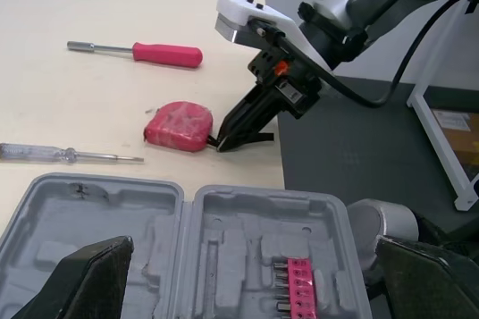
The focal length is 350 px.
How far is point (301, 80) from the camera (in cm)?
27.3
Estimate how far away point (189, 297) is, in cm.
21.7
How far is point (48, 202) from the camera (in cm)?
27.3
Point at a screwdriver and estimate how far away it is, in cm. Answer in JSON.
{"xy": [161, 54], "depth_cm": 41.7}
